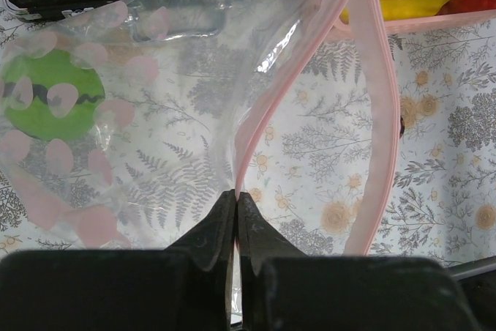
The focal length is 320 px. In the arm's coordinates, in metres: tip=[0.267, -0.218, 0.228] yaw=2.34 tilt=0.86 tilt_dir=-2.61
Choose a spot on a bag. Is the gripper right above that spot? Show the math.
Bag: pixel (139, 92)
Going straight down, the gripper lands at: (187, 167)
Gap right in the picture: about -0.052 m
Gap up in the picture: about 0.082 m
Picture right, in the arm's axes = (cos(yaw), sin(yaw)) = (cos(2.34), sin(2.34)) = (-0.696, 0.718)
Picture up, in the arm's axes = (-sin(yaw), cos(yaw)) = (-0.718, -0.696)
Move = gap right * picture right + gap up * picture up = -0.052 * (-0.696, 0.718) + 0.082 * (-0.718, -0.696) = (-0.023, -0.094) m
New position = tip + move = (0.267, -0.218) + (-0.023, -0.094) = (0.244, -0.312) m
Distance to move = sqrt((-0.023)^2 + (-0.094)^2) = 0.097 m
Lined up (within 0.02 m)? 0.097 >= 0.02, so no
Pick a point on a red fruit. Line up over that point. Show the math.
Red fruit: pixel (475, 1)
Going straight down, the gripper lands at: (187, 167)
Gap right in the picture: about 0.341 m
Gap up in the picture: about 0.201 m
Picture right, in the arm's axes = (cos(yaw), sin(yaw)) = (cos(2.34), sin(2.34)) = (-0.696, 0.718)
Picture up, in the arm's axes = (-sin(yaw), cos(yaw)) = (-0.718, -0.696)
Move = gap right * picture right + gap up * picture up = 0.341 * (-0.696, 0.718) + 0.201 * (-0.718, -0.696) = (-0.382, 0.105) m
New position = tip + move = (0.267, -0.218) + (-0.382, 0.105) = (-0.115, -0.113) m
Distance to move = sqrt((-0.382)^2 + 0.105^2) = 0.396 m
Lined up already (within 0.02 m)? 0.396 >= 0.02, so no
